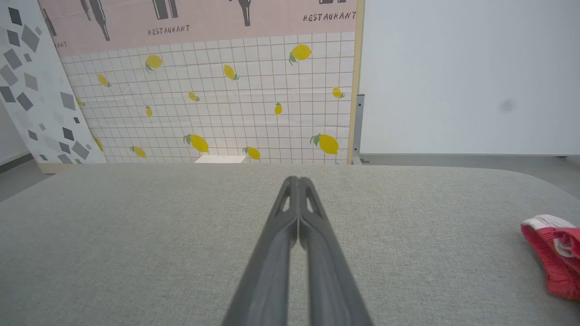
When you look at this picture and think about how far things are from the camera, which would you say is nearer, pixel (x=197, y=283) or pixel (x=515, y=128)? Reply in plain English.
Looks like pixel (x=197, y=283).
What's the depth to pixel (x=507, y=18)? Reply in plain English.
It's about 78.0 centimetres away.
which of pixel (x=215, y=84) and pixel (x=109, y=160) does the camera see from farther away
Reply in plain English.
My answer is pixel (x=109, y=160).
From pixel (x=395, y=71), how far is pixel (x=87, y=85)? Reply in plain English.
roughly 136.6 centimetres
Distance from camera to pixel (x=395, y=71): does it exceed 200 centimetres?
nope
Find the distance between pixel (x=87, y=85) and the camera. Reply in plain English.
98.5 centimetres, roughly.
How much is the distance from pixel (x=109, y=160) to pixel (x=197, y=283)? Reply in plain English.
About 130.8 centimetres apart.
